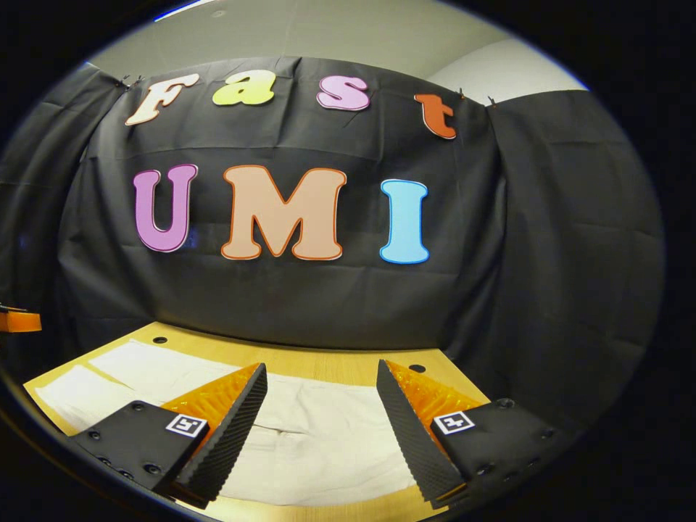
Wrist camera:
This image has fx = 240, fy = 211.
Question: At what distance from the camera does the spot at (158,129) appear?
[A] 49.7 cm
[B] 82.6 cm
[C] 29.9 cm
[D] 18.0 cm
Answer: A

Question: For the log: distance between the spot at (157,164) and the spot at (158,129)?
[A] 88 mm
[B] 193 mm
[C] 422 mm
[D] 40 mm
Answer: B

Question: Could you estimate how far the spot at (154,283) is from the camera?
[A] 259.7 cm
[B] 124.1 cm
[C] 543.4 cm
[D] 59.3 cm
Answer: D

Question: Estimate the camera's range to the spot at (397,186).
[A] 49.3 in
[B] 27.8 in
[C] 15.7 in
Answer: B

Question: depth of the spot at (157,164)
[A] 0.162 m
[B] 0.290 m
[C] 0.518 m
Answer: C

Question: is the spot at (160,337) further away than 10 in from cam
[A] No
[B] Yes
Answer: B

